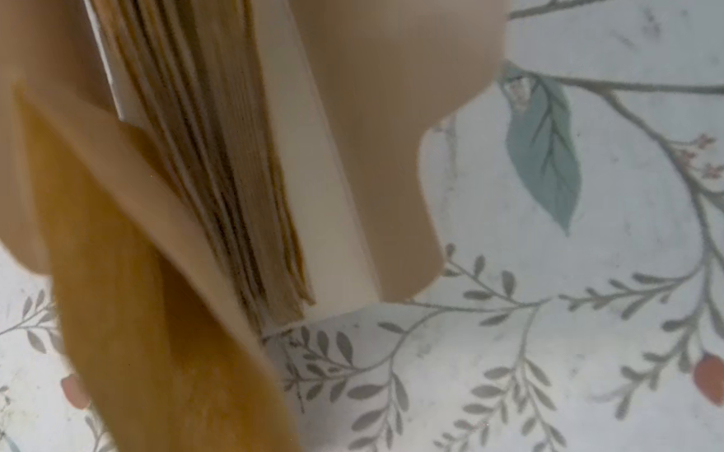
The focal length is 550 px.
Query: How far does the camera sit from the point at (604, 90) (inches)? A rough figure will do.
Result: 6 in
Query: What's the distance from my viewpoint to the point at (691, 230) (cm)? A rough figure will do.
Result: 16 cm
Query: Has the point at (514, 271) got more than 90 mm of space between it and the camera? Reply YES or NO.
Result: YES
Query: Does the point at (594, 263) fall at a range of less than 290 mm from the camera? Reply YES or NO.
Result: YES
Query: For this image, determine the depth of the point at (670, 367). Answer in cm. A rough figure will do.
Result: 16 cm
